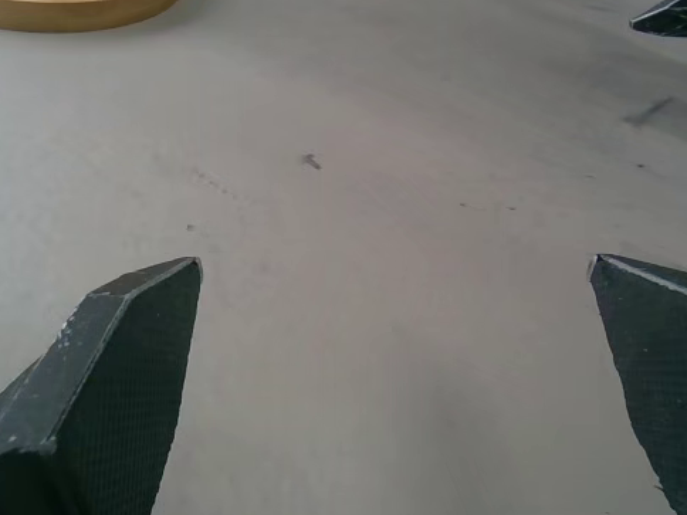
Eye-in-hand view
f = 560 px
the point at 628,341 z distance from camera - 9.0 cm
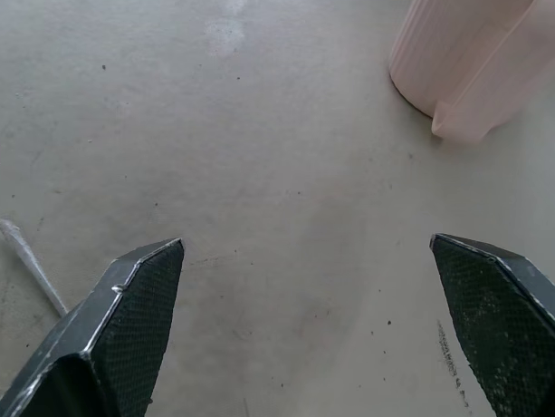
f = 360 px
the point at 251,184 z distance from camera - 14.6 cm
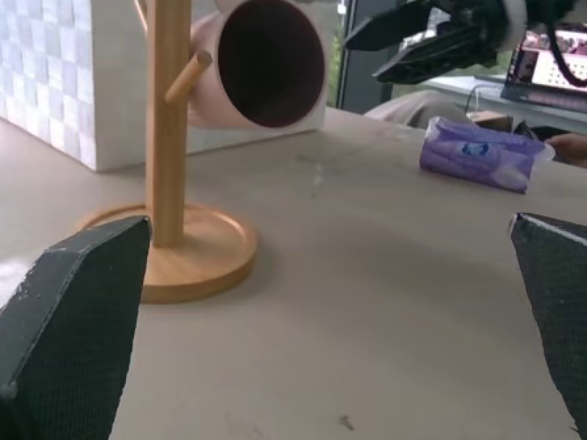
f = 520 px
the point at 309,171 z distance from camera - 57.1 cm
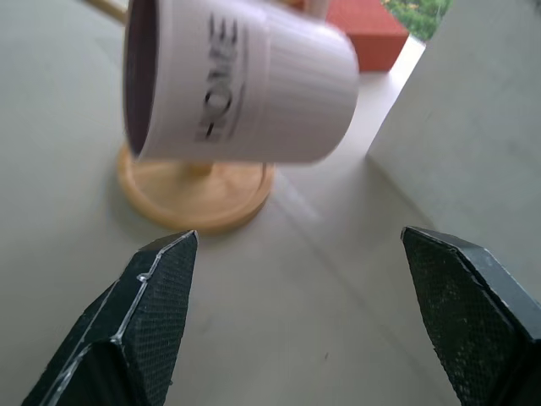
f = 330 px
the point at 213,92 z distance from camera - 12.8 cm
